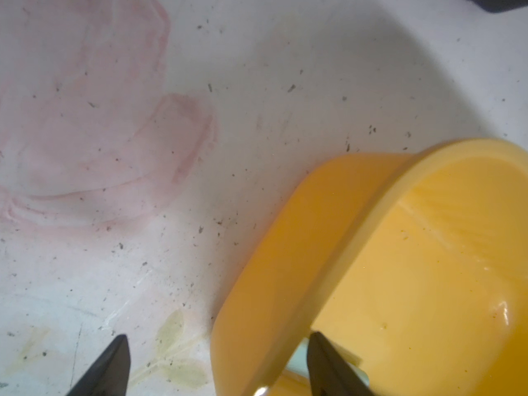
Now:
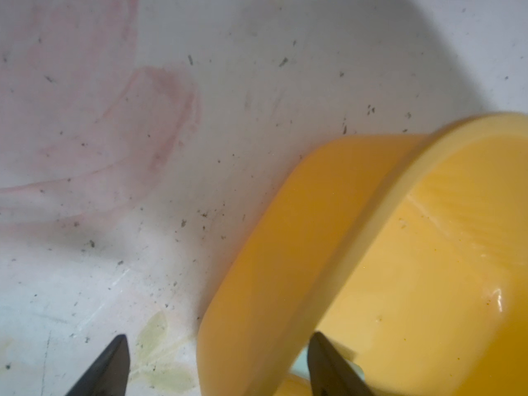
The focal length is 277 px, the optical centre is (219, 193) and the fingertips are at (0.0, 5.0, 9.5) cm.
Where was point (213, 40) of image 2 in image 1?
[230, 70]
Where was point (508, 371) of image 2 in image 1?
[516, 384]
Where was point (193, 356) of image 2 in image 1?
[207, 354]
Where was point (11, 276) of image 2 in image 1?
[52, 272]
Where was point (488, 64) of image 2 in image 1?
[485, 88]
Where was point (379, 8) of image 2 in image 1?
[378, 40]
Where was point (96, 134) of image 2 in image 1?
[129, 151]
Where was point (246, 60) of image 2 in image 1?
[258, 87]
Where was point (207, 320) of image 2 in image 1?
[220, 319]
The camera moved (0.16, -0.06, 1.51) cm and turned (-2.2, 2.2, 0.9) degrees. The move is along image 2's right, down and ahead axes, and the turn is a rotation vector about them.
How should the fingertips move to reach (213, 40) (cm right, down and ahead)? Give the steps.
In image 1: (230, 70)
Lens distortion: small
Corrected for the turn = (230, 70) rotated by (2.2, -2.2, -0.9) degrees = (217, 57)
Parallax in y = 57 − 40 = 17 px
Pixels from centre = 57 − 193 = -136 px
Depth = (focal length × move down − pixels from centre × move ahead) / parallax = (277 × (-0.06) − (-136) × 1.51) / 17 = (-16.62 − (-205.36)) / 17 = 188.74 / 17 = 11.1 cm
Right of the camera ≈ -0.2 cm
Down from the camera ≈ -5.7 cm
From the fingertips = (right, down, depth) − fingertips = (-0.2, -5.7, 11.1) − (0.0, 5.0, 9.5) = (-0.2, -10.7, 1.6) cm
Is that point where the fingertips would close? no
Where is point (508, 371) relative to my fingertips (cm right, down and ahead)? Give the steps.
In image 1: (516, 384)
Lens distortion: small
Corrected for the turn = (516, 384) rotated by (2.2, -2.2, -0.9) degrees = (490, 358)
Parallax in x = 490 − 508 = -18 px
Pixels from centre = 490 − 219 = 271 px
Depth = (focal length × move right − pixels from centre × move ahead) / parallax = (277 × 0.16 − 271 × 1.51) / (-18) = (44.32 − 409.21) / (-18) = -364.89 / (-18) = 20.3 cm
Right of the camera ≈ 21.2 cm
Down from the camera ≈ 12.3 cm
From the fingertips = (right, down, depth) − fingertips = (21.2, 12.3, 20.3) − (0.0, 5.0, 9.5) = (21.2, 7.3, 10.8) cm
Is that point where the fingertips would close? no
